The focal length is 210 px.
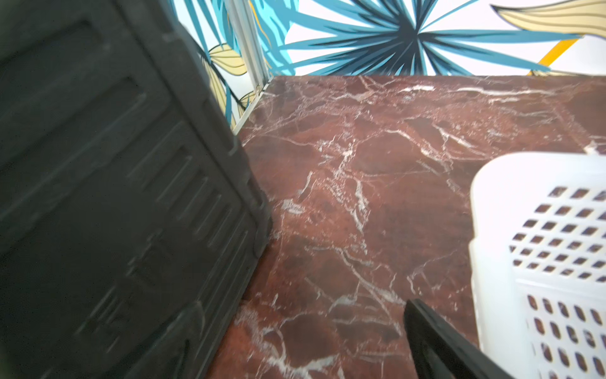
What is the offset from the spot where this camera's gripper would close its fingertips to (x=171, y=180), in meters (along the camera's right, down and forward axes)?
(-0.066, -0.054, 0.012)

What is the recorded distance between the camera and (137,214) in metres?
0.095

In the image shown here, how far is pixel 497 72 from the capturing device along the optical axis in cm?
36.5

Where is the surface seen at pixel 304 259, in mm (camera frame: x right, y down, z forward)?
(2, 70, 225)

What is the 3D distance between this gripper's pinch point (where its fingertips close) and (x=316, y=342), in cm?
11.5

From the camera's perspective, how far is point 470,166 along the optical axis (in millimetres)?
255

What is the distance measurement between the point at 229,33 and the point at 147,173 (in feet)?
1.389

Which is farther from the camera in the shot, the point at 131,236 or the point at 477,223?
the point at 477,223

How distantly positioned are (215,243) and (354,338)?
5.42 inches

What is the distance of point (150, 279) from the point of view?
0.107 meters

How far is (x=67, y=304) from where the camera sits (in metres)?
0.078

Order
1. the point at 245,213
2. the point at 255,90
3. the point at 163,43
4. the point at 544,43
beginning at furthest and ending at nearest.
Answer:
the point at 255,90
the point at 544,43
the point at 245,213
the point at 163,43

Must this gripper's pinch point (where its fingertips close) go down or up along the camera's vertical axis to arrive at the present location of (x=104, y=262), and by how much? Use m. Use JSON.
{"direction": "up", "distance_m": 0.022}

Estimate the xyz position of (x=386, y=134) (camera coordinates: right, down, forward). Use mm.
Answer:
(122, -74, 309)

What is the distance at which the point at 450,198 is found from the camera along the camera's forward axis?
23.5 centimetres

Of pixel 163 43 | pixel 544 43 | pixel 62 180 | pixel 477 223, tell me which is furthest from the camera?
pixel 544 43

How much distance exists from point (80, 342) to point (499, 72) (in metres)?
0.566

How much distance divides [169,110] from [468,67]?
1.570ft

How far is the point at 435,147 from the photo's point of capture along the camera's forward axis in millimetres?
280

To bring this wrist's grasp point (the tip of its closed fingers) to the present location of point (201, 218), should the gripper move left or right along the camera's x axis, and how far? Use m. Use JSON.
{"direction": "left", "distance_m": 0.062}

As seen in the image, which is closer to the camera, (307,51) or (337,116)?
(337,116)

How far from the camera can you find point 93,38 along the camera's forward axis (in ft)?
0.231

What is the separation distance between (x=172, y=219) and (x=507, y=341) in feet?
0.525

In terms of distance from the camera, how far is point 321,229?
240 millimetres

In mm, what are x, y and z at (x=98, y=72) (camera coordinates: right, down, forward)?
(-70, -38, 73)

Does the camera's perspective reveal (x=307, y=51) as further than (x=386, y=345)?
Yes

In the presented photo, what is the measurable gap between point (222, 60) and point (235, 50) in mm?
51
